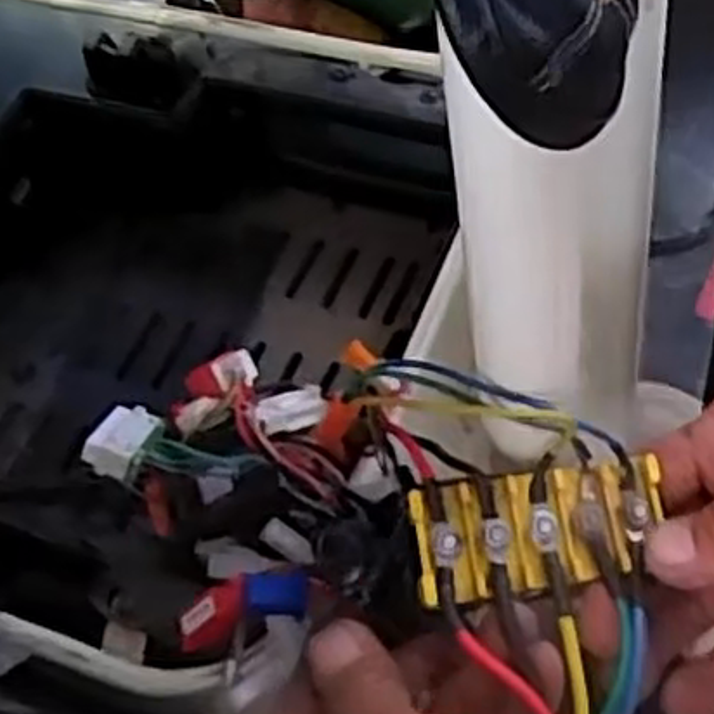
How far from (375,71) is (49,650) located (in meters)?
0.294

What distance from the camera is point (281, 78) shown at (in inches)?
21.84

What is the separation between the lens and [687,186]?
82.2 cm

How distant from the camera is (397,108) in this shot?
54.5 centimetres

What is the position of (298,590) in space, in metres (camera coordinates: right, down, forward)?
(-0.018, 0.073, 0.388)

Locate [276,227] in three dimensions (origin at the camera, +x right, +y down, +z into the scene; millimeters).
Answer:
(-42, -69, 606)

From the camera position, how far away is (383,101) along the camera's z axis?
547 mm

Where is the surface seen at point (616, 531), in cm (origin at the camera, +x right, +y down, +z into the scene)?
(8.6, 5.6, 38.4)

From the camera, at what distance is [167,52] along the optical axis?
2.019ft

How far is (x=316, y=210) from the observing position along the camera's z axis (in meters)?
0.601

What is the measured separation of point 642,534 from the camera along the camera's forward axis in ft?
1.258

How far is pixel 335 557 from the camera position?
1.305 feet

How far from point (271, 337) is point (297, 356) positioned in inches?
0.65

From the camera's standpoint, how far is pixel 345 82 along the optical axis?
1.798ft
